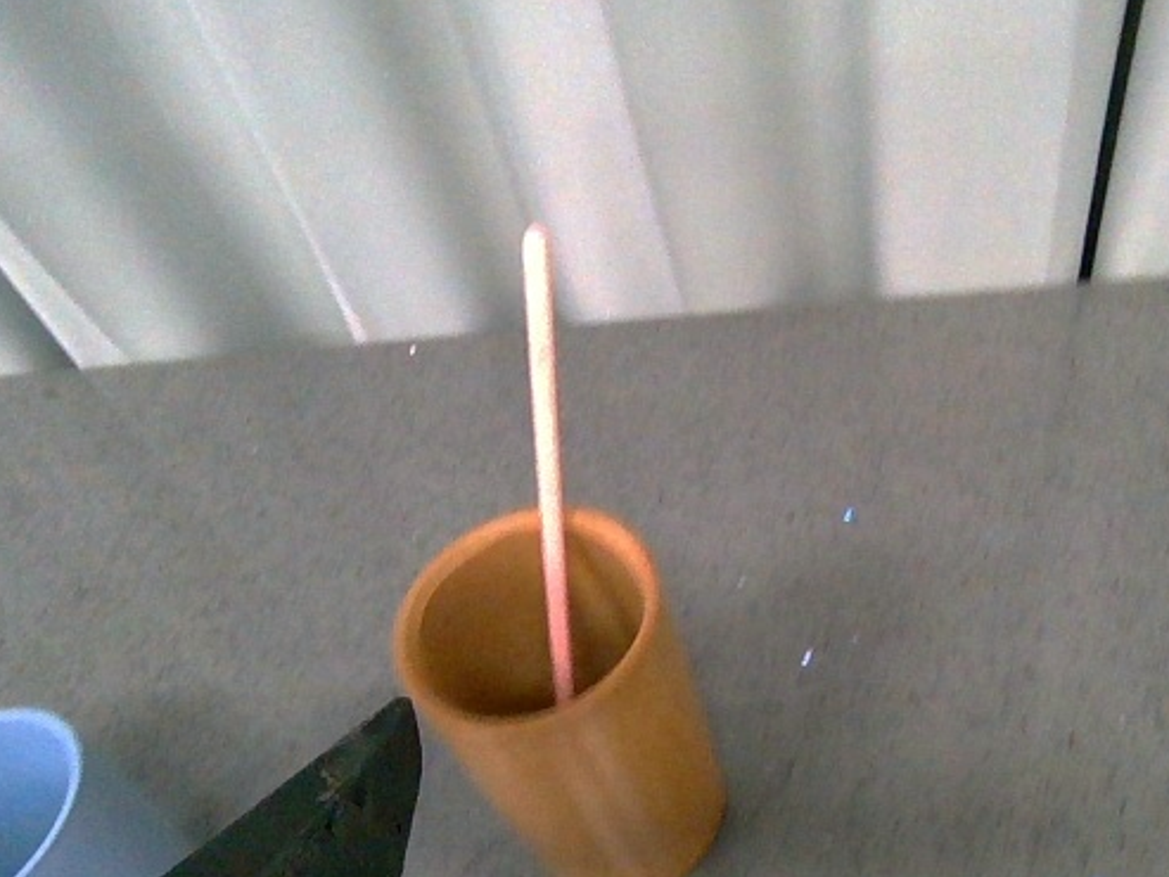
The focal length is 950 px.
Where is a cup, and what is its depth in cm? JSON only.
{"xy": [605, 781], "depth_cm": 27.6}
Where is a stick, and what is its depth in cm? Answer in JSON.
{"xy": [537, 247], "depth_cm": 26.8}
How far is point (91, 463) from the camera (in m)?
0.570
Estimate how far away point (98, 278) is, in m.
0.582
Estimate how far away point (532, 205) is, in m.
0.560
